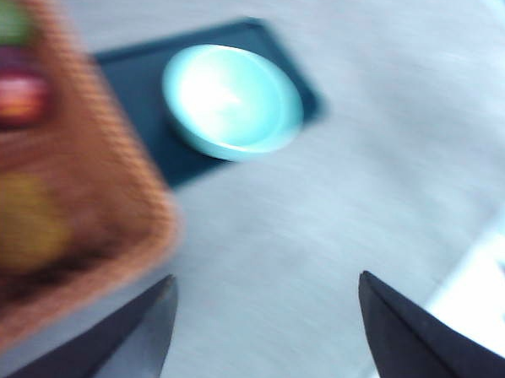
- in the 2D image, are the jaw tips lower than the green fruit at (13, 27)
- Yes.
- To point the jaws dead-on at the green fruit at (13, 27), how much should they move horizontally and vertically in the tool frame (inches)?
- 8.0 inches left, 3.4 inches up.
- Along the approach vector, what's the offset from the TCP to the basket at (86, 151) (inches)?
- 8.0 inches.
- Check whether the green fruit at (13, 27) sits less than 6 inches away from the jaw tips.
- No.
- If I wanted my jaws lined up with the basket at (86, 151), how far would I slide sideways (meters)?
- 0.151 meters left.
